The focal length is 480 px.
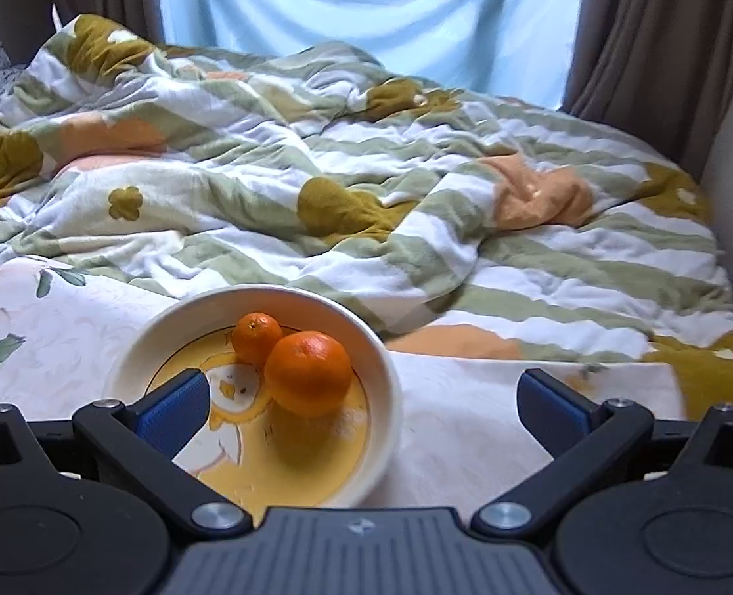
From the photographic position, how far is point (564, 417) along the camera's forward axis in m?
0.103

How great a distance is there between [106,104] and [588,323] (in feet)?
3.161

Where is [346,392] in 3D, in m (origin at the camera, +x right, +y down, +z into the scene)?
(-0.013, 0.061, 0.309)

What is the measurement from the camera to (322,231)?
71.7 cm

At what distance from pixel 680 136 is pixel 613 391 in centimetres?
111.7

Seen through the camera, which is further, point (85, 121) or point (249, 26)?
point (249, 26)

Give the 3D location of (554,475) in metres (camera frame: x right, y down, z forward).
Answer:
(0.029, 0.028, 0.069)

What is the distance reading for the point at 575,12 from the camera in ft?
3.663

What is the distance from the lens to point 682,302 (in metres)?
0.658

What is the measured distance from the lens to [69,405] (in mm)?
311

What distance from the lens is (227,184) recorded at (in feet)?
2.442

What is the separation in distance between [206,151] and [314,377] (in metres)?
0.683

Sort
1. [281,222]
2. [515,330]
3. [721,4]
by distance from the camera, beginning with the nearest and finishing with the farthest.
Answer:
[515,330] → [281,222] → [721,4]

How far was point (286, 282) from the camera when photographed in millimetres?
652

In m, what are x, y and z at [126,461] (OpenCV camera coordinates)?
(-0.038, 0.027, 0.069)

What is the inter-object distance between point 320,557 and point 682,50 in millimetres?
1364

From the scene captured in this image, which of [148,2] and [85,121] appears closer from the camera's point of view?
[85,121]

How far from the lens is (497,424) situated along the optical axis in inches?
13.01

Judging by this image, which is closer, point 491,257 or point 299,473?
point 299,473

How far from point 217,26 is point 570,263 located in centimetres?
131.2

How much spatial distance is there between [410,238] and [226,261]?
0.860ft

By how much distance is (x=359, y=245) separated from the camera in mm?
635

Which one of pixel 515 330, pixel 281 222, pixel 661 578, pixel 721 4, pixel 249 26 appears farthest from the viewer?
pixel 249 26
